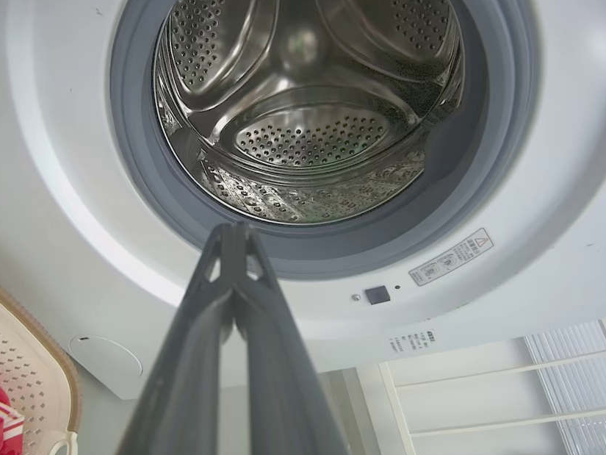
Q: Range to the basket located at (x=16, y=348)? In m, please. Just the number.
A: 0.364
Q: Which is nearer to the camera, would you say: the drum located at (x=302, y=90) or the point at (x=344, y=237)?
A: point at (x=344, y=237)
Q: depth from camera for the point at (x=140, y=100)
In m, please. Just the number.
A: 0.302
